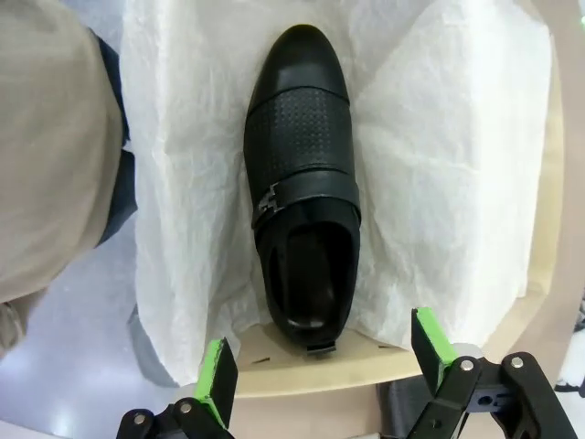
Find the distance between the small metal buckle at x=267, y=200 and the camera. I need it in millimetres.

Roughly 228 mm from the viewpoint.

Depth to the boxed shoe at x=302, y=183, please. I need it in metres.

About 0.220 m from the camera.

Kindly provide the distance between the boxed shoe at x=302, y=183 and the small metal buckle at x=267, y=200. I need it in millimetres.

They're about 28 mm apart.

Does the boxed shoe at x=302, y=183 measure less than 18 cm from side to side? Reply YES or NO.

YES

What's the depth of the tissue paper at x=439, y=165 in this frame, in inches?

It's about 8.7 in away.

